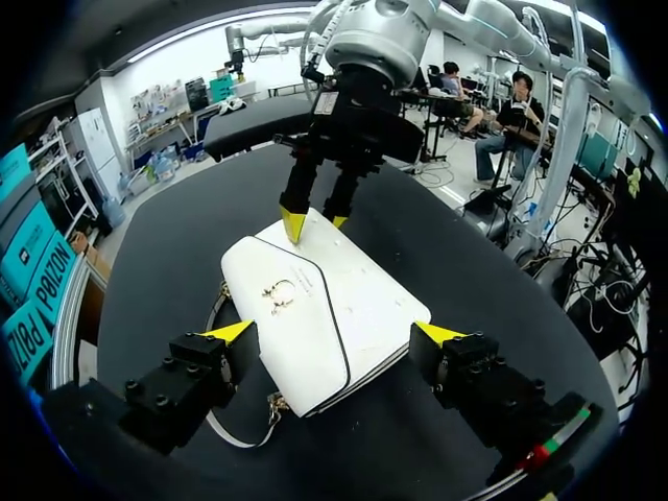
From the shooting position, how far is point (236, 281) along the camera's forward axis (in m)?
0.21

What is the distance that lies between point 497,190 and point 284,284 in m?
1.24

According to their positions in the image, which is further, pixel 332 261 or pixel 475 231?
pixel 475 231

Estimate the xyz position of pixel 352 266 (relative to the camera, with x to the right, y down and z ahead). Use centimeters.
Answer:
(1.8, 1.7, 20.8)

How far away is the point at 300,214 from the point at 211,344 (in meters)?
0.16

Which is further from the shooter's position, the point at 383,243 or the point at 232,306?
the point at 383,243

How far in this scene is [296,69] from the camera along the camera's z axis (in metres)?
3.35

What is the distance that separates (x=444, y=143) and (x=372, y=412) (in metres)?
3.15

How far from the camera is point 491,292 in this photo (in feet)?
0.75

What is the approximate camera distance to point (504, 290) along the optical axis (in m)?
0.23

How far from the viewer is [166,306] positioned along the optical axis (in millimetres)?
251

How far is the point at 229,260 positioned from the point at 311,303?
0.12 meters

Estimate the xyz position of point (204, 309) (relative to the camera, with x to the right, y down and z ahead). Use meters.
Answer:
(-0.170, 0.080, 0.247)

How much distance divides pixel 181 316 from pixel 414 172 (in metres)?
2.10

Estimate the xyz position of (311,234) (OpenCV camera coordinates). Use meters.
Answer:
(-0.024, -0.016, 0.244)

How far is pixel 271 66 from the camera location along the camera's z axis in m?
3.10

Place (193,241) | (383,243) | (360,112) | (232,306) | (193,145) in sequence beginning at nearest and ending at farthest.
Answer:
(360,112)
(232,306)
(383,243)
(193,241)
(193,145)

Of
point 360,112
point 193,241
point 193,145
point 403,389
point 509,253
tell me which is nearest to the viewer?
point 360,112

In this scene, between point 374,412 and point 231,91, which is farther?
point 231,91

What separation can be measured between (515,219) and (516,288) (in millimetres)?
1072

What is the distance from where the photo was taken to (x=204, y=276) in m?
0.29

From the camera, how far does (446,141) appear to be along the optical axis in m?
2.54

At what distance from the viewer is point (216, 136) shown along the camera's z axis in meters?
0.89
